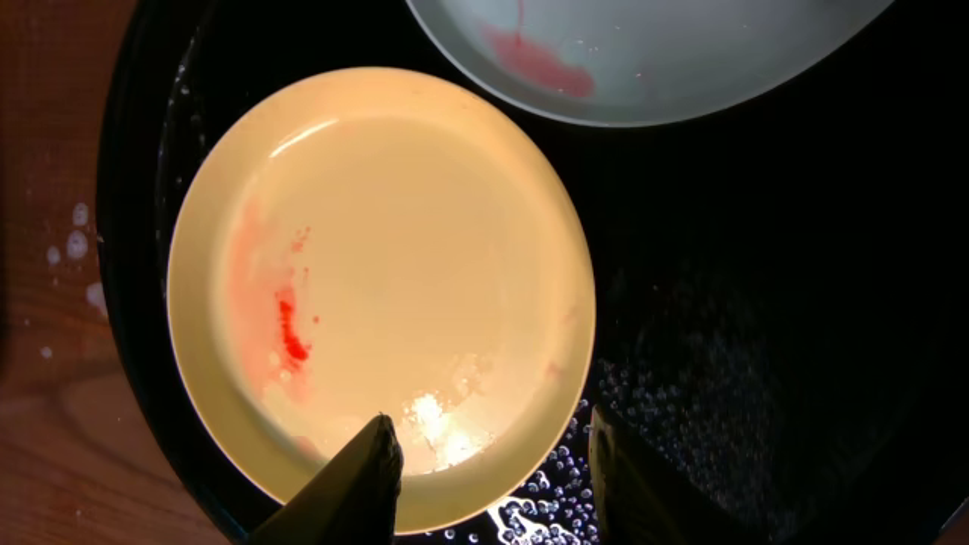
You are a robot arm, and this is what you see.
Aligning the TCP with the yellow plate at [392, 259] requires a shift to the left.
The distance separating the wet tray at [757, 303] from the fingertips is 5.1 in.
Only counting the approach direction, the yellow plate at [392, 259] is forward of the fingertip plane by 4.6 in.
